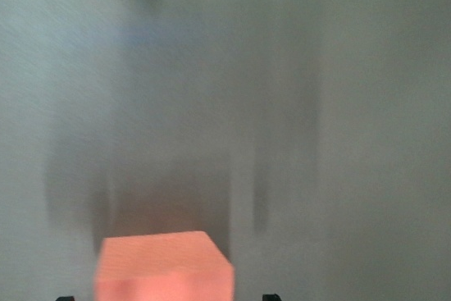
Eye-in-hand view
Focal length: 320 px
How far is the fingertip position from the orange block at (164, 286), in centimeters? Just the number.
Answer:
4
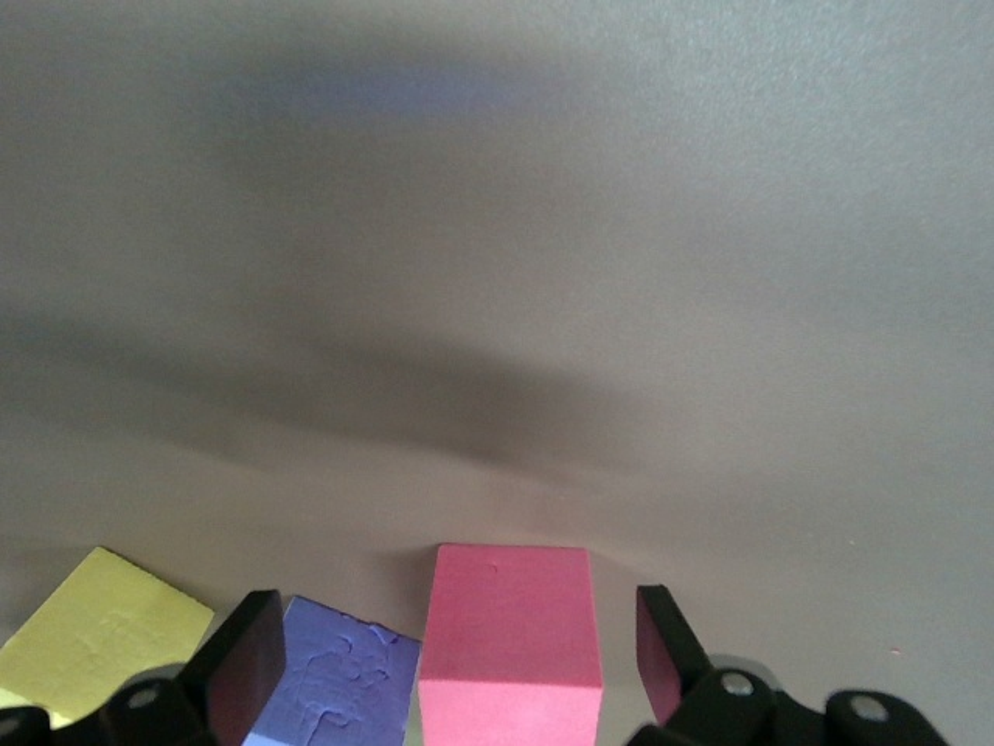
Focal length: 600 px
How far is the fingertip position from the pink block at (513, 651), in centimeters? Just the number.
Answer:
5
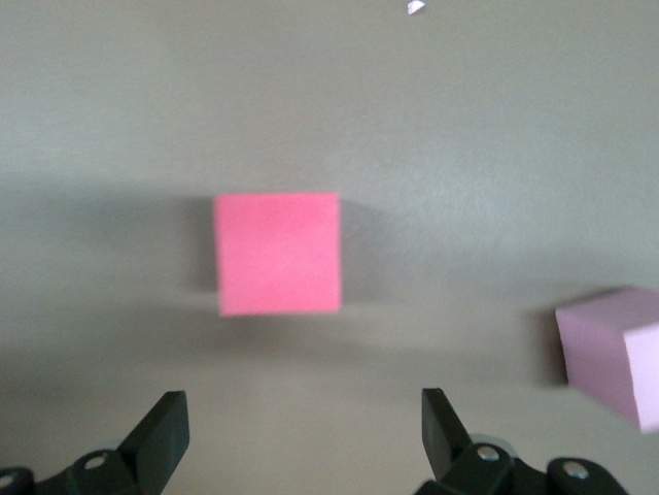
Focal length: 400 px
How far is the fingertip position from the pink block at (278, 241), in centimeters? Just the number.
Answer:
7
